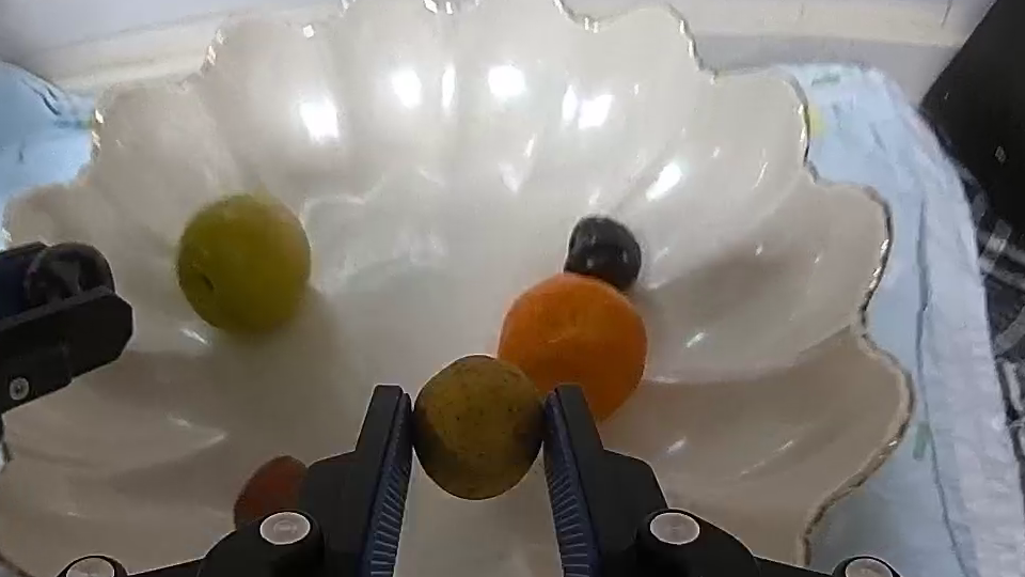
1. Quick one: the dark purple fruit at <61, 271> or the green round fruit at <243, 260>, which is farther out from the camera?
green round fruit
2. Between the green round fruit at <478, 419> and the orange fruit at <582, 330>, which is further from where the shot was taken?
orange fruit
